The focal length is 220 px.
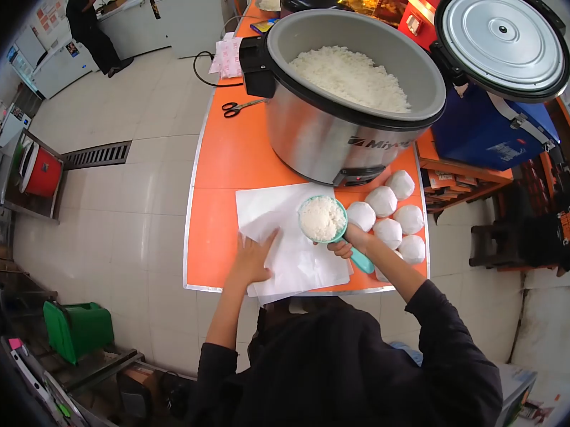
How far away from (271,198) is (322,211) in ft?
0.599

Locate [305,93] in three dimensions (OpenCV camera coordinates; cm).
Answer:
(2.7, -17.2, 27.7)

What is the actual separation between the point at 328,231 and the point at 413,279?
0.187 metres

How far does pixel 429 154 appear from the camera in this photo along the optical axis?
61.3 cm

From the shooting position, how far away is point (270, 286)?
50.3 centimetres

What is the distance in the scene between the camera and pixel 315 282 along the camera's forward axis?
50.5 cm

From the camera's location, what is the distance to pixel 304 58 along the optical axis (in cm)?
43.7

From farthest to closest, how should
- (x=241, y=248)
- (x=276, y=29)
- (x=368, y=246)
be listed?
(x=241, y=248), (x=368, y=246), (x=276, y=29)

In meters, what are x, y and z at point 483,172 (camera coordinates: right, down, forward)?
(0.801, -0.168, 0.599)

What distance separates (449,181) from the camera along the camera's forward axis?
754mm

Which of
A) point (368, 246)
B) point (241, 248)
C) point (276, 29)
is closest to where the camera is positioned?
point (276, 29)

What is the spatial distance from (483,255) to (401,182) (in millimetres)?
1654

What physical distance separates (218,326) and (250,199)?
31.8 centimetres

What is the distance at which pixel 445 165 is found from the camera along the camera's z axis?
2.044ft

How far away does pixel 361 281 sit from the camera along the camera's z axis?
50.7cm

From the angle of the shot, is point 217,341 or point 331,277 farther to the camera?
point 331,277

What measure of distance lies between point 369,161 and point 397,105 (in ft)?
0.546

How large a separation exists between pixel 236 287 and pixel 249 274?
41 millimetres

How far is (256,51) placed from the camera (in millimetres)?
296

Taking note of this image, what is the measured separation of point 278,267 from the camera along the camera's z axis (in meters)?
0.515

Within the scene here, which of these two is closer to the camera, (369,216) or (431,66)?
(431,66)

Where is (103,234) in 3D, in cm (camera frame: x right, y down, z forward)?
(-161.0, 18.4, 142.3)

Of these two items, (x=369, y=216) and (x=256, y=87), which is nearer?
(x=256, y=87)
